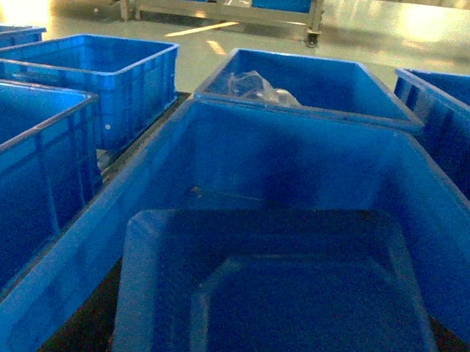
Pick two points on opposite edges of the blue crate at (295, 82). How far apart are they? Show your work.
True size ≈ 34.9 cm
Edge pixels: (215, 70), (400, 100)
Apparent size = √((400 − 215)² + (100 − 70)²) = 187 px
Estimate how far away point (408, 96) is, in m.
0.779
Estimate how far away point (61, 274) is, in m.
0.203
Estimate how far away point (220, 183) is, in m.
0.558
